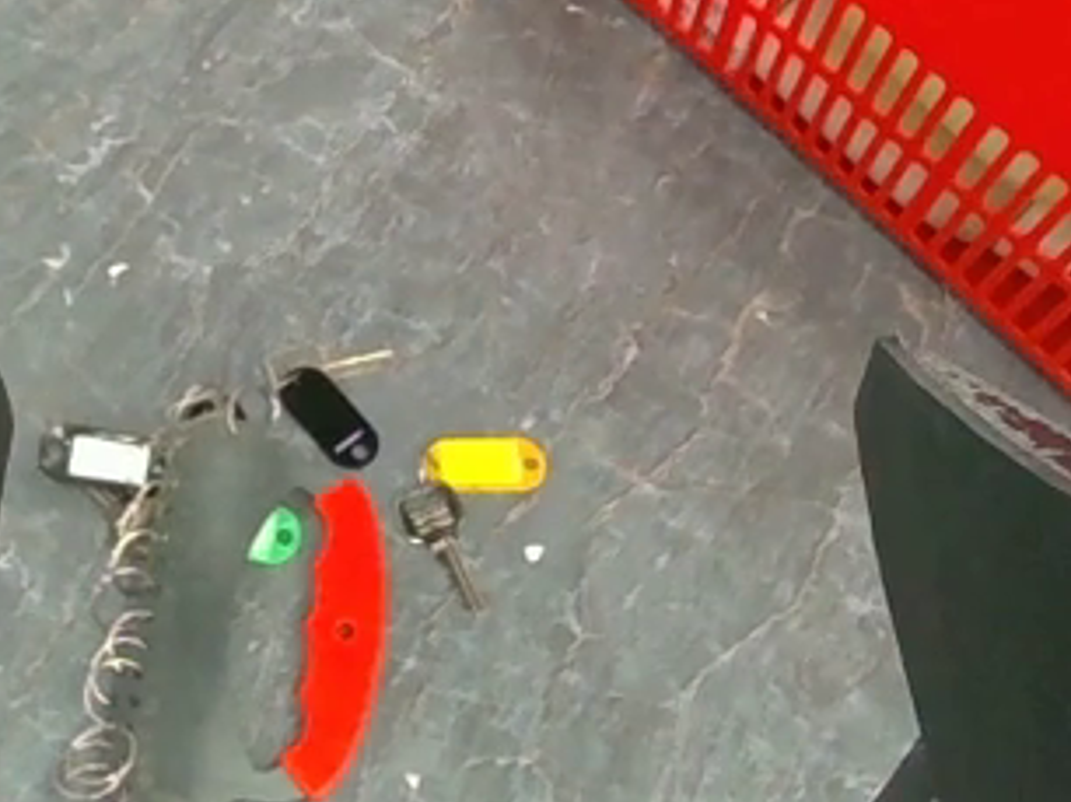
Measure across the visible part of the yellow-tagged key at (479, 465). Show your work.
Real size: about 4.7 cm
Edge pixels: (425, 465), (544, 465)
Size in pixels = 544 - 425 = 119 px
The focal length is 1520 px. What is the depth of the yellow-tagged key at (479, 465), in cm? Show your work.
Distance = focal length * real size / size in pixels = 1520 * 4.7 / 119 = 60.0 cm
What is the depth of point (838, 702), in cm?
56.9
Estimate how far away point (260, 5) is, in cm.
72.1
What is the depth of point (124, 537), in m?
0.554
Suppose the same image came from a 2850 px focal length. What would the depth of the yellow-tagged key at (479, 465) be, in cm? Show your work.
Distance = focal length * real size / size in pixels = 2850 * 4.7 / 119 = 112.6 cm
